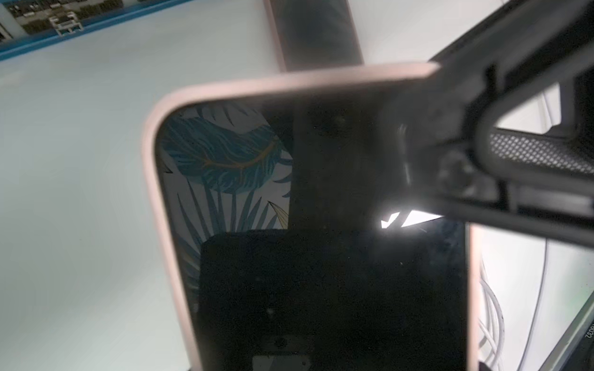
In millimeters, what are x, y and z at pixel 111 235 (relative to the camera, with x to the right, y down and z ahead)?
(-116, 30, 219)

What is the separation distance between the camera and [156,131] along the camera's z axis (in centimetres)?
7.1

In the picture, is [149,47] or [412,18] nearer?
[149,47]

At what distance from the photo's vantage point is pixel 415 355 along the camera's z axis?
77 millimetres

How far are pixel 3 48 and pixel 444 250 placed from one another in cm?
27.5

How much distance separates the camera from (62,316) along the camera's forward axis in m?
0.20

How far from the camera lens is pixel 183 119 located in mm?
70

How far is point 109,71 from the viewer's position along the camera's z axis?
0.24 meters

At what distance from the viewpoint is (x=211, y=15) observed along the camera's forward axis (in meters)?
0.26

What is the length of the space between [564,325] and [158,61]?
43.4 cm

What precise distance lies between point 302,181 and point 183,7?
0.798ft

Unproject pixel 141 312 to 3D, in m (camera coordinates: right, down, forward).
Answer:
(-0.096, 0.075, 0.214)

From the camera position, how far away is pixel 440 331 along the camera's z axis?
7.5 cm

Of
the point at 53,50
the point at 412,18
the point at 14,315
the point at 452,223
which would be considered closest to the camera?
the point at 452,223

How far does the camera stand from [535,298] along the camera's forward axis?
0.29 metres

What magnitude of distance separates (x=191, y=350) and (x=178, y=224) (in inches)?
1.23

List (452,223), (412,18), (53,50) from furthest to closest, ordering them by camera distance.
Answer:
(412,18), (53,50), (452,223)

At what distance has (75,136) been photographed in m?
0.23

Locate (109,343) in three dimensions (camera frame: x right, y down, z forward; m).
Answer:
(-0.112, 0.090, 0.207)

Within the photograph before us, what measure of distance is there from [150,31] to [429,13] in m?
0.26

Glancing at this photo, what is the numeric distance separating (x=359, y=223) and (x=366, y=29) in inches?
10.78

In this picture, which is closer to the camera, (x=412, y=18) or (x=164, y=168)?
(x=164, y=168)
